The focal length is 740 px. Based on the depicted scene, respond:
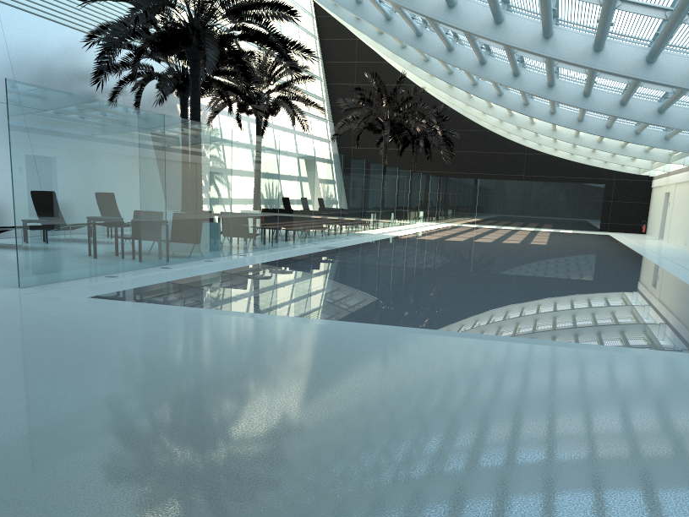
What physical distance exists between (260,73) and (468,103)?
31.2ft

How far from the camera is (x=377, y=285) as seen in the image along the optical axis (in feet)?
41.7

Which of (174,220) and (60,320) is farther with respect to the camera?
(174,220)

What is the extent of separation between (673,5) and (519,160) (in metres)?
33.5

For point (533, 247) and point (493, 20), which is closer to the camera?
point (493, 20)

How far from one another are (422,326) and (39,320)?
4.24 m

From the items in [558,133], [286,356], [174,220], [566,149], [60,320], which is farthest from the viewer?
[566,149]

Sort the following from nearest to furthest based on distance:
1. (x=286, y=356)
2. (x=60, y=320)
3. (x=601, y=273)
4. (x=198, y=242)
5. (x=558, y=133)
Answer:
(x=286, y=356)
(x=60, y=320)
(x=198, y=242)
(x=601, y=273)
(x=558, y=133)

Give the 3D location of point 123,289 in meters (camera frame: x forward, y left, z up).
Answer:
(10.75, 3.17, -0.46)

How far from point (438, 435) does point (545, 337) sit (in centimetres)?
425

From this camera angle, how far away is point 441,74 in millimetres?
27096

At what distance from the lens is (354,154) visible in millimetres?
47448

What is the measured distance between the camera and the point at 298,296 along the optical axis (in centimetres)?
1089

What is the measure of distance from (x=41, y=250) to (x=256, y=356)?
533cm

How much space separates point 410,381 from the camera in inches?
231

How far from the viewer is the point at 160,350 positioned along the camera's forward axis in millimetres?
6637

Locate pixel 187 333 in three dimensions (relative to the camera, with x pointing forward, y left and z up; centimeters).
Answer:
(748, 159, -76)

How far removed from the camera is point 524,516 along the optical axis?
3.33m

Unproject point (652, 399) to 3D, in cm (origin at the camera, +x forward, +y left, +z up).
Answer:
(563, -241, -109)

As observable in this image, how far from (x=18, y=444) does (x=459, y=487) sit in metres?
2.45

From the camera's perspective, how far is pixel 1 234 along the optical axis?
59.7 ft

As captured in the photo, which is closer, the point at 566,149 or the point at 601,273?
the point at 601,273

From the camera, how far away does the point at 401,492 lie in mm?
3576
